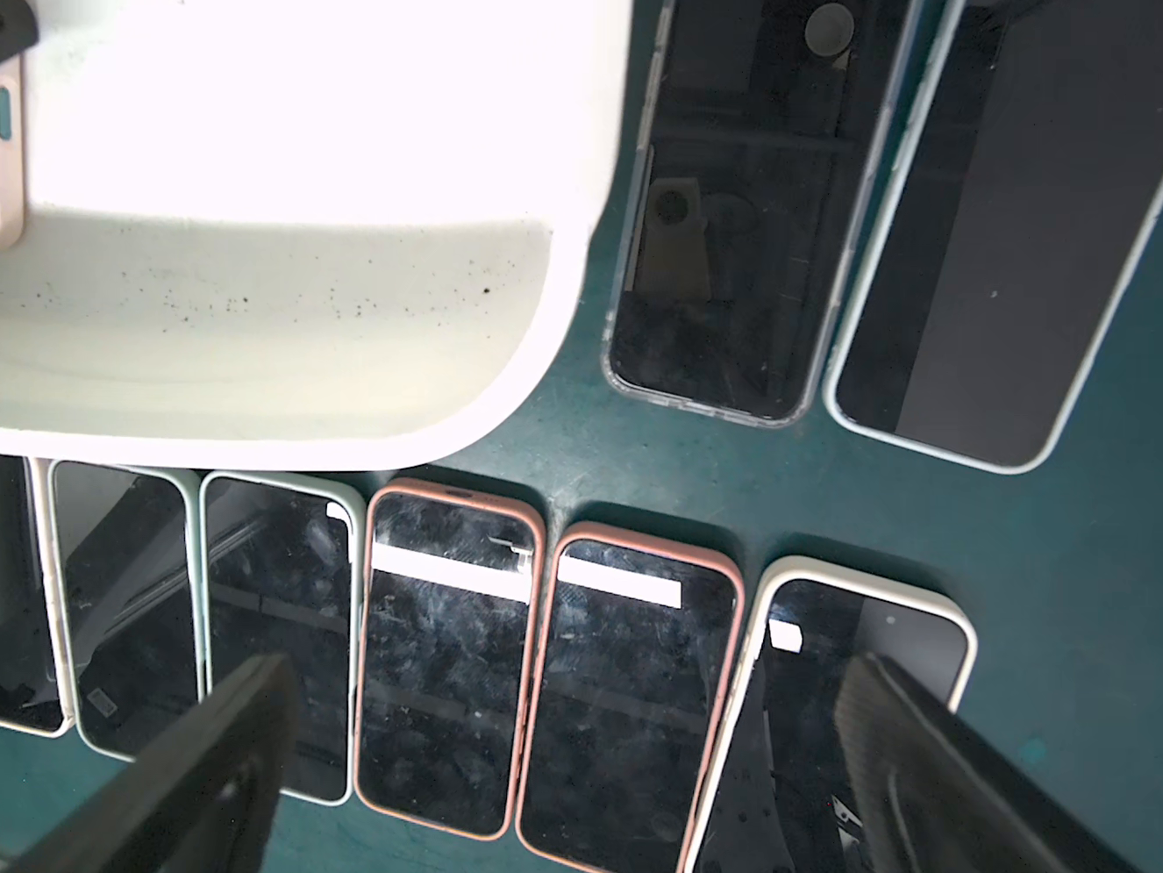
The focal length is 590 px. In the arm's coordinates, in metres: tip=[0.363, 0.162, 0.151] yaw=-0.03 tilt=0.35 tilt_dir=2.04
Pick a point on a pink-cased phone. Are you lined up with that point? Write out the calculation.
Pink-cased phone: pixel (586, 531)
Spot straight below the gripper: (616, 445)
Gap right in the image ≈ -0.011 m
Gap up in the image ≈ -0.032 m
Image right, in the arm's axes = (cos(yaw), sin(yaw)) = (cos(-0.03), sin(-0.03)) = (1.000, -0.030)
Image up, in the arm's axes = (-sin(yaw), cos(yaw)) = (0.030, 1.000)
Move = gap right × image right + gap up × image up = -0.011 × (1.000, -0.030) + (-0.032) × (0.030, 1.000) = (-0.012, -0.032) m
New position = tip + move = (0.363, 0.162) + (-0.012, -0.032) = (0.351, 0.130) m
Distance to move = √((-0.012)² + (-0.032)²) = 0.034 m
Lined up (within 0.02 m)? 0.034 ≥ 0.02, so no
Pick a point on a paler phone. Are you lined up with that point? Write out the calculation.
Paler phone: pixel (645, 600)
Spot straight below the gripper: (616, 445)
Gap right in the image ≈ 0.013 m
Gap up in the image ≈ -0.059 m
Image right, in the arm's axes = (cos(yaw), sin(yaw)) = (cos(-0.03), sin(-0.03)) = (1.000, -0.030)
Image up, in the arm's axes = (-sin(yaw), cos(yaw)) = (0.030, 1.000)
Move = gap right × image right + gap up × image up = 0.013 × (1.000, -0.030) + (-0.059) × (0.030, 1.000) = (0.011, -0.059) m
New position = tip + move = (0.363, 0.162) + (0.011, -0.059) = (0.374, 0.103) m
Distance to move = √(0.011² + (-0.059)²) = 0.060 m
Lined up (within 0.02 m)? 0.060 ≥ 0.02, so no
